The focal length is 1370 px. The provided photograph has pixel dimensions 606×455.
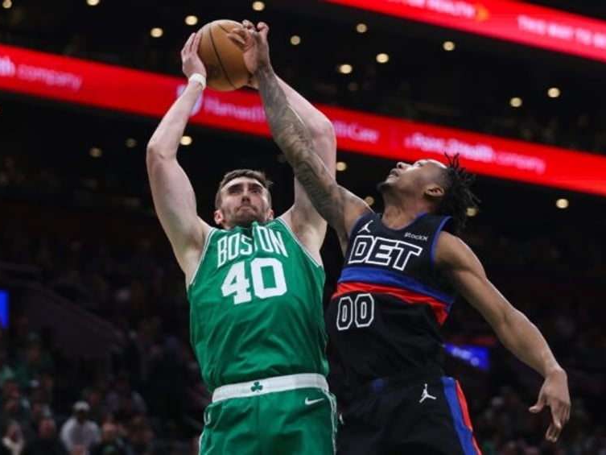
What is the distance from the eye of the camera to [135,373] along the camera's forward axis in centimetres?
1729

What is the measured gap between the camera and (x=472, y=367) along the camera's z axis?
2277cm

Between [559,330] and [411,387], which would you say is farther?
[559,330]

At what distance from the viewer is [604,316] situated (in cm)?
2868

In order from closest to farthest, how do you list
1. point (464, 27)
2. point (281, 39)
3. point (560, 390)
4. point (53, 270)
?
point (560, 390)
point (53, 270)
point (464, 27)
point (281, 39)

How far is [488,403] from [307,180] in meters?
14.7

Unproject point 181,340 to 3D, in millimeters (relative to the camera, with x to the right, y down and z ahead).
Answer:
(-1693, 1569, 19129)

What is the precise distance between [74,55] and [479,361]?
8644mm

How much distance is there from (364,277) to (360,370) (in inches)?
16.4

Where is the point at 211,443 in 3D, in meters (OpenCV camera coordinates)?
(-0.41, 0.96, 6.11)

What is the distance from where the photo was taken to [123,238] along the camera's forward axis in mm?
26070

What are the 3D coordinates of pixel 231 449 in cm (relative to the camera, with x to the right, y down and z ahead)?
(-31, 97, 601)

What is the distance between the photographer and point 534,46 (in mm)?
25221

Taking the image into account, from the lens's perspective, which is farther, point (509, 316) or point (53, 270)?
point (53, 270)

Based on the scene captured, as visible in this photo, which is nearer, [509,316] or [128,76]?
[509,316]

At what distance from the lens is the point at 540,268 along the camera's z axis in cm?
2907

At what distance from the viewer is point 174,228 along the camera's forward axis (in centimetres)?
650

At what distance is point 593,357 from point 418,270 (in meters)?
19.4

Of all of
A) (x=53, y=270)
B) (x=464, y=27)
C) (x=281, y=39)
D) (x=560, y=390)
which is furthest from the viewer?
(x=281, y=39)

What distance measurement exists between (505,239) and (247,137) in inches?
433

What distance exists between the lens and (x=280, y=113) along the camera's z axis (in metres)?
6.52

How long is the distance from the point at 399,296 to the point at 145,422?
9454mm

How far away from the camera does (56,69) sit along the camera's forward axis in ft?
70.3
